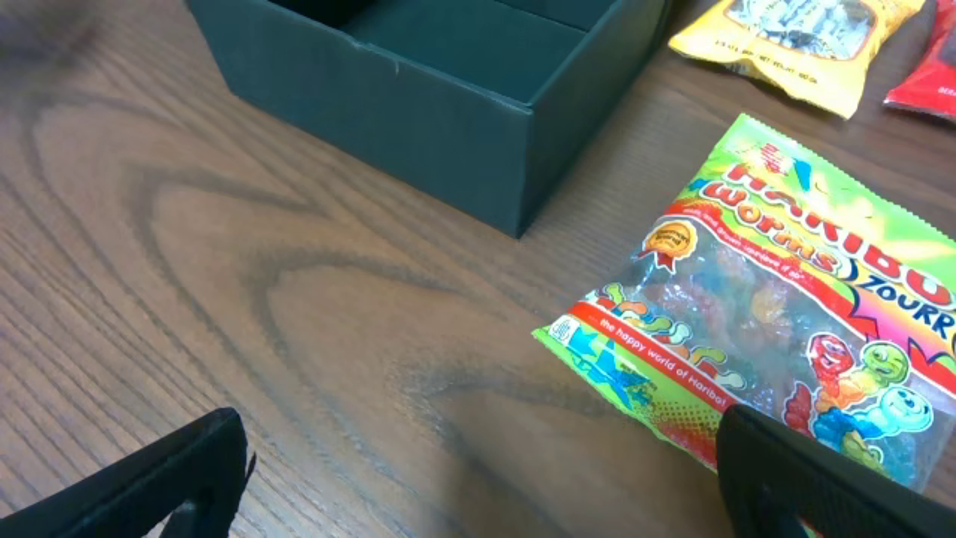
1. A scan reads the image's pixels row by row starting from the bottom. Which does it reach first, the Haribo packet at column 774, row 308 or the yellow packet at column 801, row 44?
the Haribo packet
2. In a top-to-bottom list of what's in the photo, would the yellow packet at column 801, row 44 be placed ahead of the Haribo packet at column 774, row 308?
yes
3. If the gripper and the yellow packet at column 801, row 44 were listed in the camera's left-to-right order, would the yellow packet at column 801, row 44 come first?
no
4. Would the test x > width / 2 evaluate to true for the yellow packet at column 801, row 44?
yes
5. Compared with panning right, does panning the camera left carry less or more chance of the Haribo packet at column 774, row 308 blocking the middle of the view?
less
